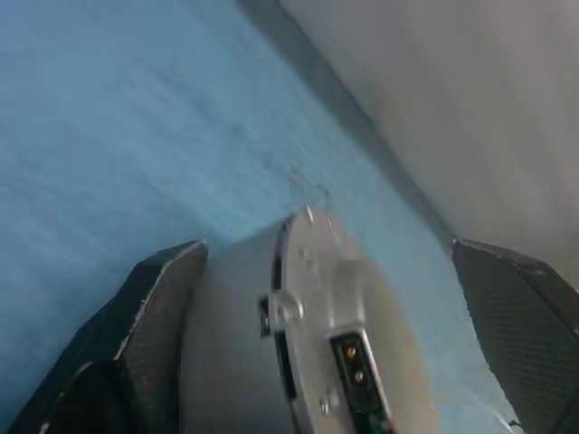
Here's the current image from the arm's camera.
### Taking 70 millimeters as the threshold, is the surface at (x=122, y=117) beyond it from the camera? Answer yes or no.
yes

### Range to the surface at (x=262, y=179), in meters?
0.225 meters

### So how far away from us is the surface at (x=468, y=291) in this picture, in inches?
3.9 inches

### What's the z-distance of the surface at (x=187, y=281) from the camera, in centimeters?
9.0 centimeters

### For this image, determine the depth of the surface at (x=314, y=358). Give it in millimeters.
72 millimeters

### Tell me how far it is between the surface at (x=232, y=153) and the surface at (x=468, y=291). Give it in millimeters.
153 millimeters

